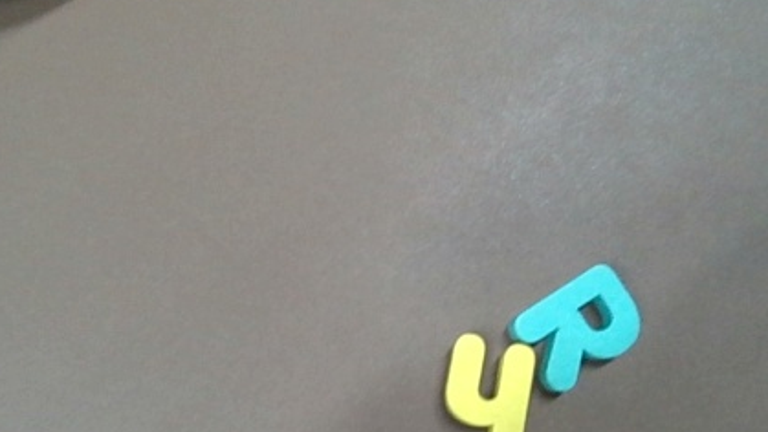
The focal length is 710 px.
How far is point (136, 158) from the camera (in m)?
0.208
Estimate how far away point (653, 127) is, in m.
0.218
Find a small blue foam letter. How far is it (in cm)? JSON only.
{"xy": [554, 321], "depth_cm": 20.2}
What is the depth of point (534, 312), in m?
0.202
